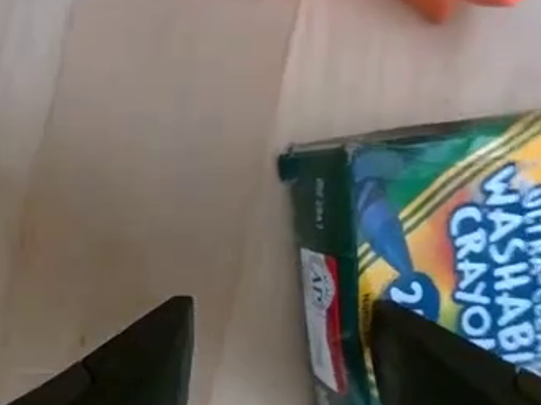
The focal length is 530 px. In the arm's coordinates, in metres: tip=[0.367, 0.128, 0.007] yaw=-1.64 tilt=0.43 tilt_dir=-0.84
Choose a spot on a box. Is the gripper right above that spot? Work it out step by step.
Box: at (520, 256)
Spot straight below the gripper: (255, 307)
Gap right in the image ≈ 0.052 m
Gap up in the image ≈ 0.012 m
Image right, in the arm's axes = (cos(yaw), sin(yaw)) = (cos(-1.64), sin(-1.64)) = (-0.069, -0.998)
Image up, in the arm's axes = (-sin(yaw), cos(yaw)) = (0.998, -0.069)
Move = gap right * image right + gap up * image up = 0.052 * (-0.069, -0.998) + 0.012 * (0.998, -0.069) = (0.008, -0.053) m
New position = tip + move = (0.367, 0.128) + (0.008, -0.053) = (0.375, 0.075) m
Distance to move = sqrt(0.008^2 + (-0.053)^2) = 0.054 m
Lined up (within 0.02 m)? 0.054 >= 0.02, so no
